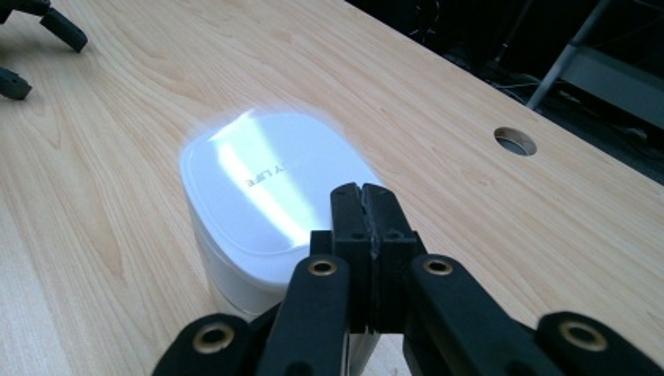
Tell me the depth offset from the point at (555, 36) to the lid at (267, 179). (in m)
-1.816 m

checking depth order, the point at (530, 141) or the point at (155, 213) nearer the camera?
The point at (155, 213)

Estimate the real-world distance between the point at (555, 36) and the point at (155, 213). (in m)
2.381 m

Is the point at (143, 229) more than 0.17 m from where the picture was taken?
Yes

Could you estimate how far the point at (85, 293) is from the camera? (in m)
0.208 m

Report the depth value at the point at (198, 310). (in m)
0.211 m

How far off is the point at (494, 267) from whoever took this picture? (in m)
0.274 m

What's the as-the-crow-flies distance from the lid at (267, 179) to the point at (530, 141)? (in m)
0.387 m

